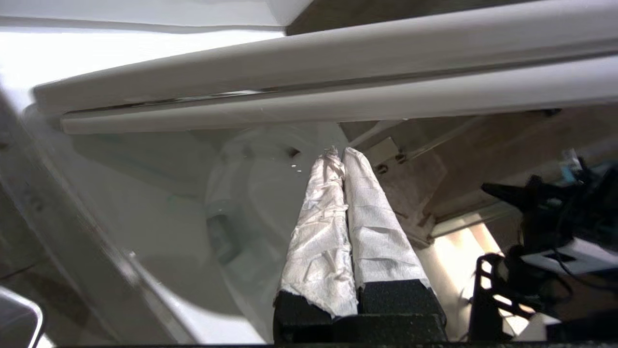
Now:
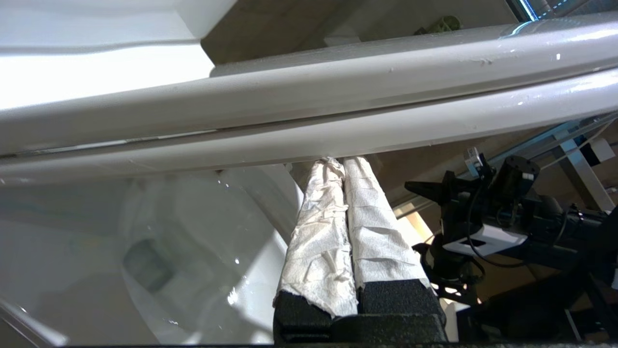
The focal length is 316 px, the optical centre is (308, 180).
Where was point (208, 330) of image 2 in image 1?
[270, 308]
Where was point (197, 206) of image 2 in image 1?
[268, 188]
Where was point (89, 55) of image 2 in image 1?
[190, 35]
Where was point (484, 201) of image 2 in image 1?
[579, 211]
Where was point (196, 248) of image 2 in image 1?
[264, 228]
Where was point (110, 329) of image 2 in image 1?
[195, 283]
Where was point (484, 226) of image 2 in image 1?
[576, 240]
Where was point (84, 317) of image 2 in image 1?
[175, 268]
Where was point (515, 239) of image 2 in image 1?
[615, 259]
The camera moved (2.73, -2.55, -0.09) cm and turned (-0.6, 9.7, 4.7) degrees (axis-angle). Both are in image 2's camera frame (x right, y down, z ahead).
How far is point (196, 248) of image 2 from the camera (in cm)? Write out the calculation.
Match in image 1: (264, 228)
Lens distortion: small
Without the rotation = (264, 228) rotated by (0.6, -9.7, -4.7) degrees = (212, 232)
Disparity in x = 212 - 196 = 16 px
Pixels from centre = 212 - 308 = -96 px
Depth = (focal length * move right - pixels from centre * move ahead) / disparity = (316 * 2.73 - (-96) * (-0.09)) / 16 = (862.68 - 8.64) / 16 = 854.04 / 16 = 53.4 cm
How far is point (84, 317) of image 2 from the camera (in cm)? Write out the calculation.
Match in image 1: (175, 268)
Lens distortion: small
Without the rotation = (175, 268) rotated by (0.6, -9.7, -4.7) degrees = (116, 286)
Disparity in x = 116 - 84 = 32 px
Pixels from centre = 116 - 308 = -192 px
Depth = (focal length * move right - pixels from centre * move ahead) / disparity = (316 * 2.73 - (-192) * (-0.09)) / 32 = (862.68 - 17.28) / 32 = 845.4 / 32 = 26.4 cm
